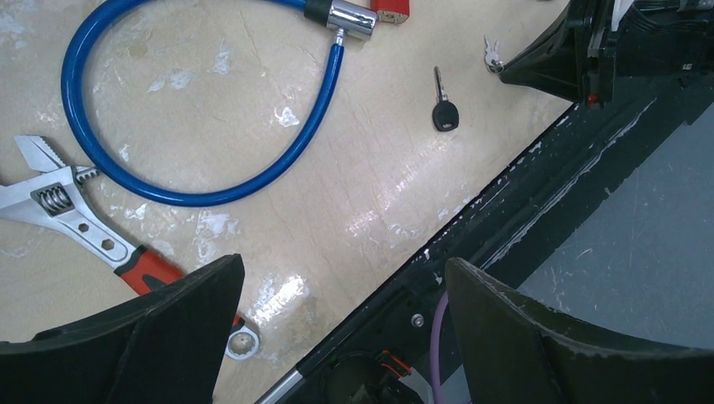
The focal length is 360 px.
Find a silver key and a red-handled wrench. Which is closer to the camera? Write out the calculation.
Silver key: at (494, 63), depth: about 36.8 cm
Red-handled wrench: at (45, 201), depth: about 26.3 cm
Depths: 26.3 < 36.8
Answer: red-handled wrench
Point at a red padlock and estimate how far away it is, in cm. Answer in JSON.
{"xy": [395, 17], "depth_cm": 32.2}
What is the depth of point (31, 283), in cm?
27.9
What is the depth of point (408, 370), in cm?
37.0
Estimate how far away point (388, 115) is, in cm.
34.4
